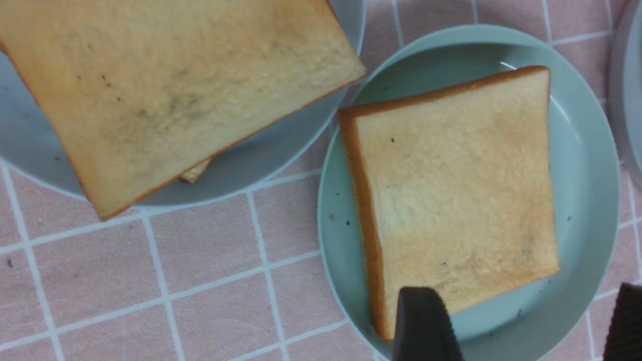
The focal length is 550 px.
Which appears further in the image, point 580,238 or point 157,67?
point 580,238

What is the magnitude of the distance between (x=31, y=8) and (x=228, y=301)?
147 mm

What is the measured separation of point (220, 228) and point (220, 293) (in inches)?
1.21

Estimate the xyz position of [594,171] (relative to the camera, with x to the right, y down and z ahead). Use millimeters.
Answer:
(162, -5, 332)

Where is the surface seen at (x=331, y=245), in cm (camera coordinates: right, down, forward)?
(0.5, 3.2, 27.6)

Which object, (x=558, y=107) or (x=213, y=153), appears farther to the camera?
(x=558, y=107)

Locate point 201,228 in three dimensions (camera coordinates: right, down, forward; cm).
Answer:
(-5.5, 2.2, 25.4)

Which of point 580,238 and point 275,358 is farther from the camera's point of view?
point 580,238

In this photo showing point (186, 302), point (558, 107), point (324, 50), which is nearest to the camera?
point (324, 50)

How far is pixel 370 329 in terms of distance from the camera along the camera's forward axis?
0.915 feet

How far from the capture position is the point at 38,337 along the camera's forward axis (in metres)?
0.230

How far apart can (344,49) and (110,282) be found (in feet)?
0.464

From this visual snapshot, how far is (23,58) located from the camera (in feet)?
0.589

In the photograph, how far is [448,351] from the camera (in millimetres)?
86

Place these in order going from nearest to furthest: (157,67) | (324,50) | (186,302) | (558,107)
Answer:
(157,67)
(324,50)
(186,302)
(558,107)

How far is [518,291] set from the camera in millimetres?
328

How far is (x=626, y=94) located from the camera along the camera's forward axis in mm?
354

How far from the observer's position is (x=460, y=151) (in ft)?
0.896

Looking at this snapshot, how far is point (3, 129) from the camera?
21.5cm

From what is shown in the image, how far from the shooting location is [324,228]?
272 mm

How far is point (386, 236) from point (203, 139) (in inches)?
4.08

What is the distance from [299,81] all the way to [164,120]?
0.177 feet

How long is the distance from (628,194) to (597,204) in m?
0.044
